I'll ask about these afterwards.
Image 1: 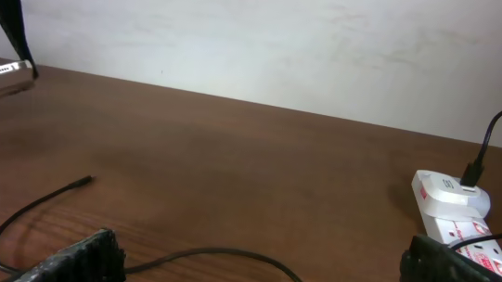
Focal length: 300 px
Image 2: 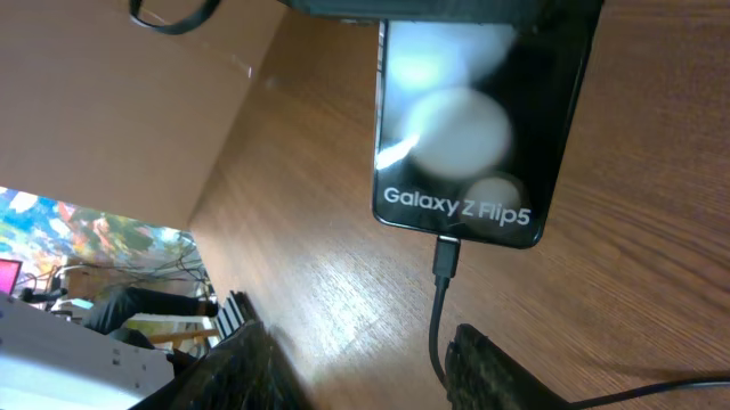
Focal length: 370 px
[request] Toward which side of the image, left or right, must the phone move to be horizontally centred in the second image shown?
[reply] left
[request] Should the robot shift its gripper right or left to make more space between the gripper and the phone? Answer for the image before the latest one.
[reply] right
